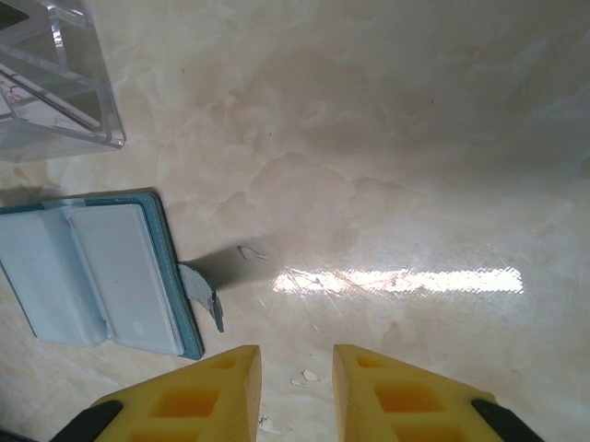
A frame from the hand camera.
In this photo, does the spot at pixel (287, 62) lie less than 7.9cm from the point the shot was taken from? No.
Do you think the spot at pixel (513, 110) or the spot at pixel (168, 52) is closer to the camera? The spot at pixel (513, 110).
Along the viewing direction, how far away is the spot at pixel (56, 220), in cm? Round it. 22cm.
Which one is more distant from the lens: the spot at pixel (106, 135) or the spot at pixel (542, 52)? The spot at pixel (106, 135).
